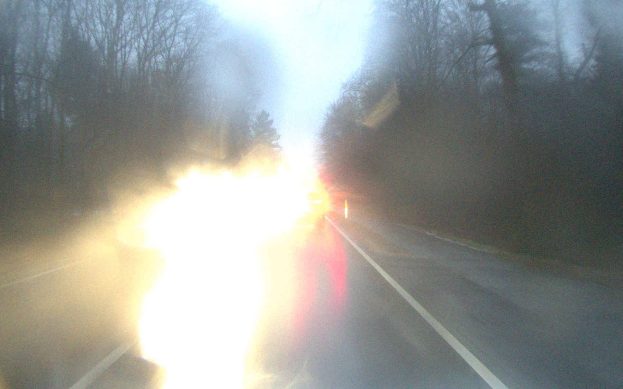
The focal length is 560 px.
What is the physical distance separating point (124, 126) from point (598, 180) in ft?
100

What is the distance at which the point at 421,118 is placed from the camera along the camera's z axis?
1617 inches

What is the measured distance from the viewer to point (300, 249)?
2142cm

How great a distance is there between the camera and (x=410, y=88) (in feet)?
99.9

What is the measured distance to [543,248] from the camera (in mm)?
21165

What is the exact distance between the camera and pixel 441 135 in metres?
35.7

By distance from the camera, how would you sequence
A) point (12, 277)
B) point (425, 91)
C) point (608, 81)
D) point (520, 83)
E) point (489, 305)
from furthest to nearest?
1. point (425, 91)
2. point (520, 83)
3. point (608, 81)
4. point (12, 277)
5. point (489, 305)

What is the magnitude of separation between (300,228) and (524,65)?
11.4 metres

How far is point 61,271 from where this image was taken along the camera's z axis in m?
11.7

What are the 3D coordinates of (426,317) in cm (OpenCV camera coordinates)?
(145, 148, 704)

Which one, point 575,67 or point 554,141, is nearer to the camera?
point 575,67

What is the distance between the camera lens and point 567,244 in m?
21.8

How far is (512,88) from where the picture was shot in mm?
23112

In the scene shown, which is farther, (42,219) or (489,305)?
(42,219)

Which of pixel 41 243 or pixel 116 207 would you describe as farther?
pixel 116 207

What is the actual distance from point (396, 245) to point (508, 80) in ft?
34.2

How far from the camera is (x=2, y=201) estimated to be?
68.2 ft

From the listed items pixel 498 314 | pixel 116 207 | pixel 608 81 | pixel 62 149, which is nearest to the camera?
pixel 498 314

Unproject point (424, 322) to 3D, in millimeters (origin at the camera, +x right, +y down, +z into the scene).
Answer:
(1395, 1497, 6874)

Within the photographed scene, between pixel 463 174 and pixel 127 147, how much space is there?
2444cm

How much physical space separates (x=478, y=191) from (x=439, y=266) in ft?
60.4

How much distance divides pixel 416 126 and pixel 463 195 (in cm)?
1417

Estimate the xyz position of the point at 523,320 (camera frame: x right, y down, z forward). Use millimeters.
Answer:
(2688, 1527, 7088)
